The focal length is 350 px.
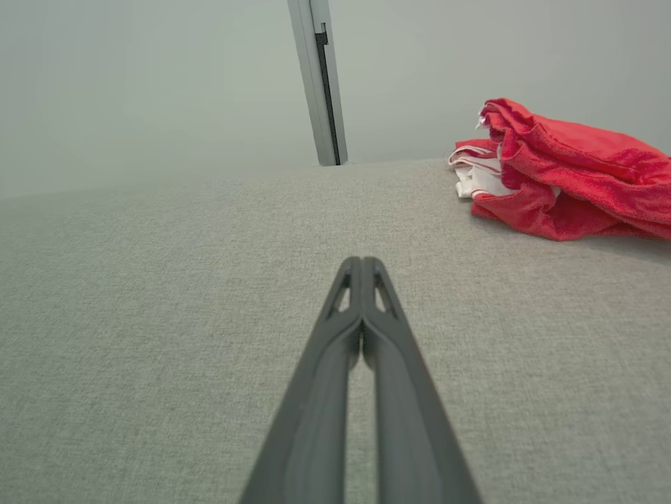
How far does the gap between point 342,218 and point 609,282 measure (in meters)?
0.21

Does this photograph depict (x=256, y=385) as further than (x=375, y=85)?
No

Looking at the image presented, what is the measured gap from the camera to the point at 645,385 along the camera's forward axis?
0.16 metres

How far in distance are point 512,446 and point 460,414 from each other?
0.085 ft

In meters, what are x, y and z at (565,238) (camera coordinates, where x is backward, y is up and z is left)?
(-0.244, 0.011, -0.173)

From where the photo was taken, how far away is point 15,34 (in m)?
0.67

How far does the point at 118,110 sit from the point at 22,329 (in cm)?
63.2

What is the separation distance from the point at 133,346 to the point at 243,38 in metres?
0.59

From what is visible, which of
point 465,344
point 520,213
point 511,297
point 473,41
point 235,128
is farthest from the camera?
point 235,128

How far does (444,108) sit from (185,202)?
0.50 meters

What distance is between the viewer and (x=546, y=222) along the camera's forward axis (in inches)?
9.64

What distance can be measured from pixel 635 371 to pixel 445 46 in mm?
593

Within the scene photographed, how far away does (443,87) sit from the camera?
61.7 centimetres

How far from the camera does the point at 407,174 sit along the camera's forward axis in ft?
1.25

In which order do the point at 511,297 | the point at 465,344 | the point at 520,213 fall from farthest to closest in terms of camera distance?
the point at 520,213
the point at 511,297
the point at 465,344

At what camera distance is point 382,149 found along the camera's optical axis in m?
0.71

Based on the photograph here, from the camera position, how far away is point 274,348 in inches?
8.19

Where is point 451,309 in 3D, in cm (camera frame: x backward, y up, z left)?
(-21.0, -3.6, -7.3)

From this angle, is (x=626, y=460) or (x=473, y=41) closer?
(x=626, y=460)

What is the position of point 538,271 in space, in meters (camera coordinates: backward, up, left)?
(-0.224, -0.013, -0.139)

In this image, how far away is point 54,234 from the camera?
1.219 ft

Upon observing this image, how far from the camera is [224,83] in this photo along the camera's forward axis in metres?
0.67

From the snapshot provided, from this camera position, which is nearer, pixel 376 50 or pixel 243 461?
pixel 243 461
